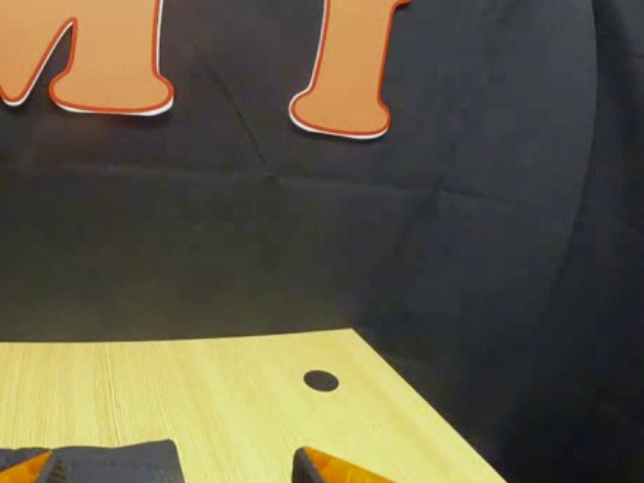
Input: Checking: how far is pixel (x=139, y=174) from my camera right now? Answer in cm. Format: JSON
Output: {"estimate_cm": 53.1}
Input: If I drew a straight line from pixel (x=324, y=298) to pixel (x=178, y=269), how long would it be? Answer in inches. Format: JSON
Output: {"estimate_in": 9.5}
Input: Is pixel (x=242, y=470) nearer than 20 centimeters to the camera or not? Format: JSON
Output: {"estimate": false}
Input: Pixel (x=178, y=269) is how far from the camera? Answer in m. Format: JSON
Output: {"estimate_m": 0.605}
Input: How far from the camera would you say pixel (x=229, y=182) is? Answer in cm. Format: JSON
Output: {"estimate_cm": 58.4}
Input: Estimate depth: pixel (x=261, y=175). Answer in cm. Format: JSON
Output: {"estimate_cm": 59.7}
